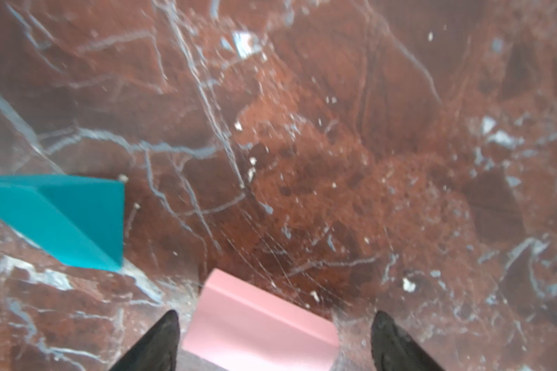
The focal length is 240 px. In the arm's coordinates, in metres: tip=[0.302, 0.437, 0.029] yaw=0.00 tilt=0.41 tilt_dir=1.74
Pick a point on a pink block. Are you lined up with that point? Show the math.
Pink block: pixel (261, 334)
Spot straight below the gripper: (271, 317)
Gap right in the picture ≈ -0.004 m
Gap up in the picture ≈ -0.007 m
Picture right, in the arm's axes = (cos(yaw), sin(yaw)) = (cos(0.00), sin(0.00)) = (1.000, 0.000)
Picture up, in the arm's axes = (-sin(yaw), cos(yaw)) = (0.000, 1.000)
Move = gap right × picture right + gap up × picture up = -0.004 × (1.000, 0.000) + (-0.007) × (0.000, 1.000) = (-0.004, -0.007) m
Target = tip + move = (0.302, 0.437) + (-0.004, -0.007) = (0.298, 0.430) m
Length of the move = √((-0.004)² + (-0.007)²) = 0.008 m
Lined up (within 0.02 m)? 0.008 < 0.02, so yes
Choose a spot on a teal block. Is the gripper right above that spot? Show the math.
Teal block: pixel (64, 221)
Spot straight below the gripper: (271, 317)
Gap right in the picture ≈ -0.071 m
Gap up in the picture ≈ 0.039 m
Picture right, in the arm's axes = (cos(yaw), sin(yaw)) = (cos(0.00), sin(0.00)) = (1.000, 0.000)
Picture up, in the arm's axes = (-sin(yaw), cos(yaw)) = (0.000, 1.000)
Move = gap right × picture right + gap up × picture up = -0.071 × (1.000, 0.000) + 0.039 × (0.000, 1.000) = (-0.071, 0.039) m
Target = tip + move = (0.302, 0.437) + (-0.071, 0.039) = (0.231, 0.476) m
Length of the move = √((-0.071)² + 0.039²) = 0.081 m
Lined up (within 0.02 m)? 0.081 ≥ 0.02, so no
